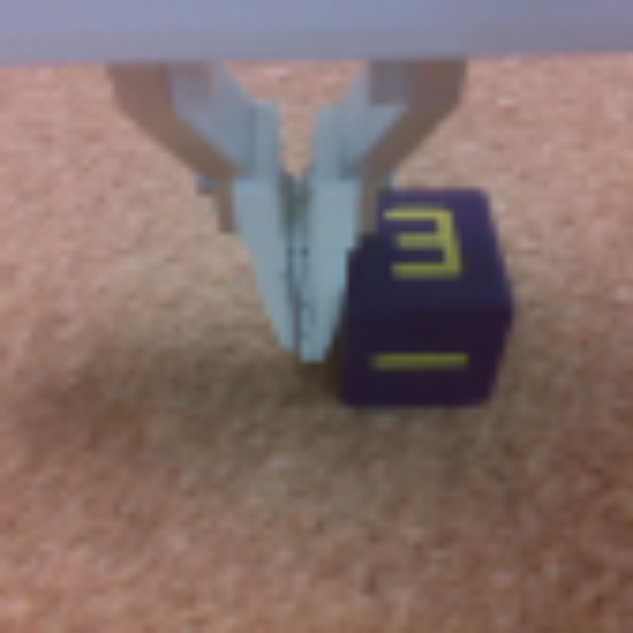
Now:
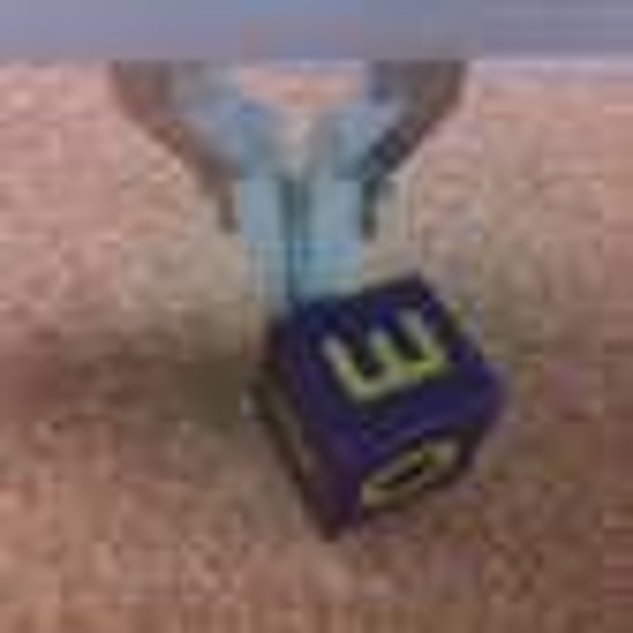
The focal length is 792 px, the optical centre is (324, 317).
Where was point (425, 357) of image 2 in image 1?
moved
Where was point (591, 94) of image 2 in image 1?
out of view
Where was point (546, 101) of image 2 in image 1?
out of view
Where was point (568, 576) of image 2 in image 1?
out of view
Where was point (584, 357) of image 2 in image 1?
out of view
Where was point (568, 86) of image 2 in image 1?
out of view
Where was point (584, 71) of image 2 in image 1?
out of view
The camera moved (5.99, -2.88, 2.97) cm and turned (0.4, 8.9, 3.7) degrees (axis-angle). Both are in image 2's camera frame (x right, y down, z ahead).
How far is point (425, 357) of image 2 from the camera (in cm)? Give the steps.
Same point in image 1: it moved, so can't triangulate
Depth ≈ 16.4 cm
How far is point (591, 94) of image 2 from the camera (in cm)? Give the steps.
Same point in image 1: out of view, so can't triangulate
Depth ≈ 29.0 cm
